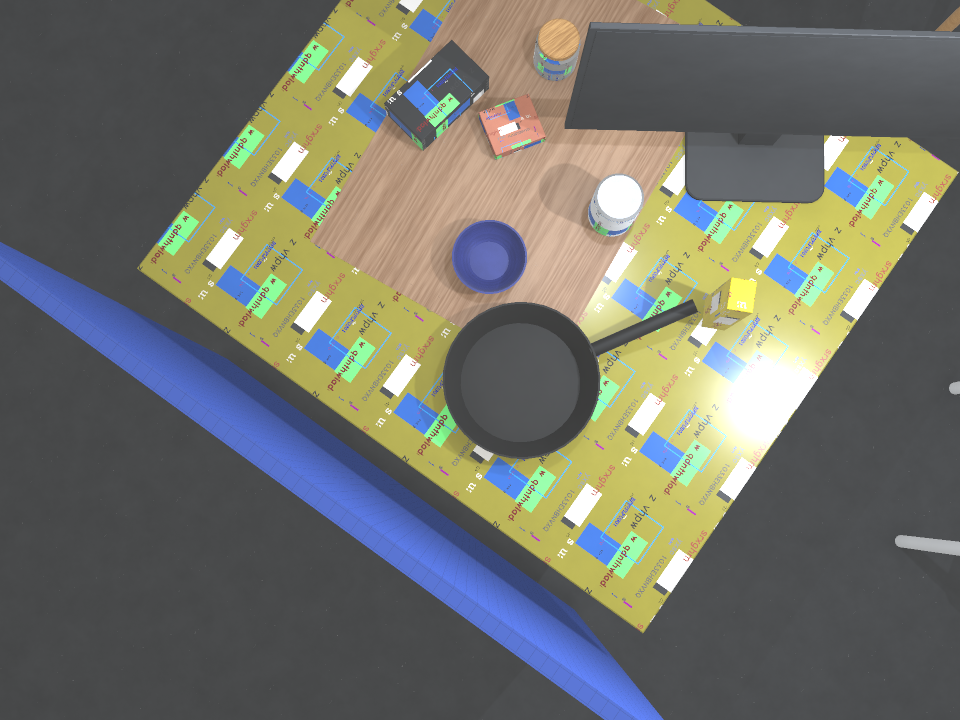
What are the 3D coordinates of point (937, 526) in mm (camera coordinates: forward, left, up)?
(2644, -1055, -384)

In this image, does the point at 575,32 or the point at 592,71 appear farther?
the point at 575,32

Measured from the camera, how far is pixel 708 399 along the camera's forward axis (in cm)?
178.5

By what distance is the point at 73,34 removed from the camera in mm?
2761

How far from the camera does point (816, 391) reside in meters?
2.677

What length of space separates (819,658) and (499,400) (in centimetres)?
127.4

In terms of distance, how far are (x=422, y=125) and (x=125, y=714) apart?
1.589 metres

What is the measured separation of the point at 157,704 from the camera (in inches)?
102.00

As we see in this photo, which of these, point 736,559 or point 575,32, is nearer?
point 575,32

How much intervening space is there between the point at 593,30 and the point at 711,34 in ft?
0.460

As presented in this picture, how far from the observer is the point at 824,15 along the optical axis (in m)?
2.776

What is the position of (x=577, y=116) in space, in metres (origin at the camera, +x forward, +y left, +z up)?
(1.670, -0.142, 0.355)

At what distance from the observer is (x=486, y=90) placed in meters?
1.833

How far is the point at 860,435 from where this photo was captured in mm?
2666

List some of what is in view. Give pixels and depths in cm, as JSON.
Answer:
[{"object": "can", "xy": [615, 204], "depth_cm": 170.5}, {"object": "pan", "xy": [530, 376], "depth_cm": 178.2}]

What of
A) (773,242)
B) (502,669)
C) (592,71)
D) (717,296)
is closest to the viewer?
(592,71)

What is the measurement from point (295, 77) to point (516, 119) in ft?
1.190

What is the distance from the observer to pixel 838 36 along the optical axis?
135.6cm
